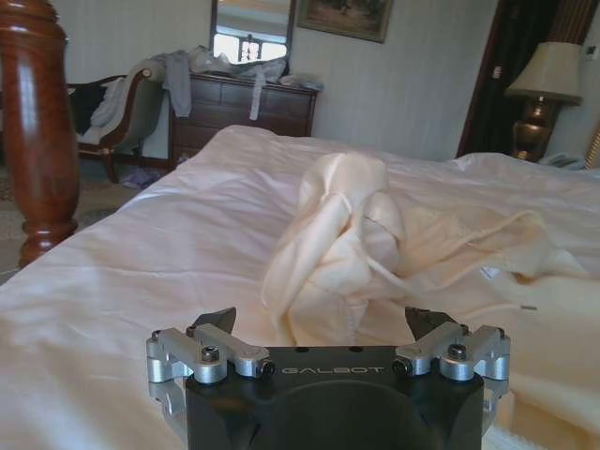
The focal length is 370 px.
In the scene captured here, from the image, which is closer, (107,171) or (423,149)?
(107,171)

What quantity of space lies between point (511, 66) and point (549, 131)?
1.31 metres

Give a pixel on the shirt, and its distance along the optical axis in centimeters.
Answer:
(333,254), 23.5 centimeters

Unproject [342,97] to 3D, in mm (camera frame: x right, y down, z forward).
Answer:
(386, -1260, 3498)

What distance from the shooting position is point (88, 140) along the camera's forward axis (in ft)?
8.81

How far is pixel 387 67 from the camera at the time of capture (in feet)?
11.32

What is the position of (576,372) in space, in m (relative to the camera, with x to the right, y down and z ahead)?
(0.187, 0.097, 0.250)

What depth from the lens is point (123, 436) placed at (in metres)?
0.17

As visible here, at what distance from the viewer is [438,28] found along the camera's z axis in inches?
132.89

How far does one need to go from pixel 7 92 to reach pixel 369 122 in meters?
3.37

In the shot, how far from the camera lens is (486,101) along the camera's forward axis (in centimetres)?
348.3

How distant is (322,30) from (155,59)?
1477 millimetres

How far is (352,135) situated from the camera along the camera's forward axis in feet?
11.89

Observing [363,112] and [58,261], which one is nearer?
[58,261]

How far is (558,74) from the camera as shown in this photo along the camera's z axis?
7.229 ft

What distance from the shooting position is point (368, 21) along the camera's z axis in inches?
129.78

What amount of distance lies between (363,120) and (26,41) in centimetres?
333.3

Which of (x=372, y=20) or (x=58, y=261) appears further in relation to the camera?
(x=372, y=20)
